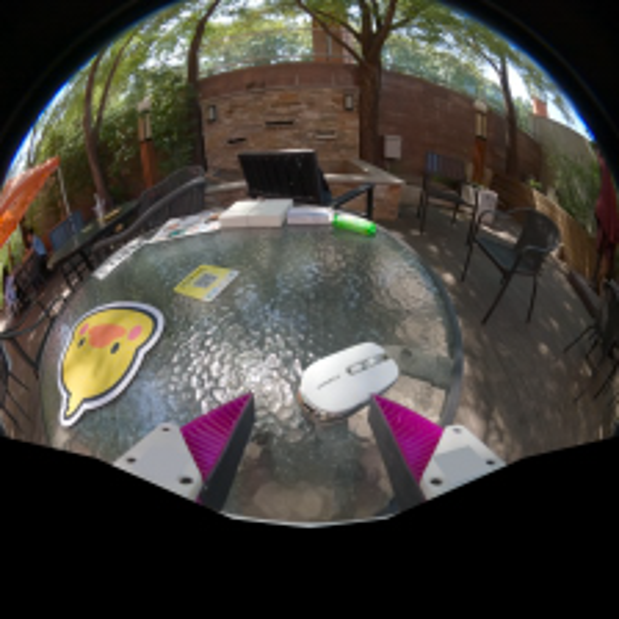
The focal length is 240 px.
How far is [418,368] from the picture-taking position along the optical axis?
0.770 feet

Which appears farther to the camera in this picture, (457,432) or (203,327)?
(203,327)

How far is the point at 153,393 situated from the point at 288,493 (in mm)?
174

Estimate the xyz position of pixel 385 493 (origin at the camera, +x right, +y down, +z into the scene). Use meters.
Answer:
(0.060, 0.147, 0.142)

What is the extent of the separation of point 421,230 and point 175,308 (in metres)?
2.435

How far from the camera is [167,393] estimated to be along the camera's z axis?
0.696 feet

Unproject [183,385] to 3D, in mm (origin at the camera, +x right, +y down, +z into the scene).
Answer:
(-133, 81, 222)

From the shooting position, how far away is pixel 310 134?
10.492 feet

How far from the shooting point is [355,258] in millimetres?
401

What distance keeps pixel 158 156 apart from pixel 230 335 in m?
3.854

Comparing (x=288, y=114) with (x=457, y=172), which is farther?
(x=288, y=114)

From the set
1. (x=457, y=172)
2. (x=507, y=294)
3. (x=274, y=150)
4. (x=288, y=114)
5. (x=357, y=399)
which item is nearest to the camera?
(x=357, y=399)

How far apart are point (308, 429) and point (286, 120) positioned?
4243mm

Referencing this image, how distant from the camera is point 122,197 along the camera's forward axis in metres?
2.851

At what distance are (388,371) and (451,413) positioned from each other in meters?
0.082

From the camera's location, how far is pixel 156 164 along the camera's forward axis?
2494 millimetres

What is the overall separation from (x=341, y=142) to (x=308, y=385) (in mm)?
4264

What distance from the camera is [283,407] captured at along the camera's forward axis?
0.681 ft

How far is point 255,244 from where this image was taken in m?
0.447

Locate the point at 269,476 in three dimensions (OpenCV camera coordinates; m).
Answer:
(-0.032, 0.135, 0.158)

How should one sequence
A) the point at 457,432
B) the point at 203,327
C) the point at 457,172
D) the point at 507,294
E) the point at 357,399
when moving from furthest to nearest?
the point at 457,172, the point at 507,294, the point at 203,327, the point at 357,399, the point at 457,432

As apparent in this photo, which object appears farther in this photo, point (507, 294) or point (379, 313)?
point (507, 294)

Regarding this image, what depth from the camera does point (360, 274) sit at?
1.193 ft
